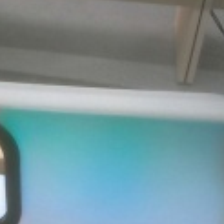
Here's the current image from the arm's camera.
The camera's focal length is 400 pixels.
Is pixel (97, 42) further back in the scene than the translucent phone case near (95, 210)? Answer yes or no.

Yes.

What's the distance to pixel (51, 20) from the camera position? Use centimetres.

207.6cm.

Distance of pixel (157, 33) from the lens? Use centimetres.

205.1cm.

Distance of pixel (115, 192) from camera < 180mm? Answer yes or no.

Yes.

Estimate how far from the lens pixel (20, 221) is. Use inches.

3.3in.

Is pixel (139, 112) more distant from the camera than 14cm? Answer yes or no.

No.

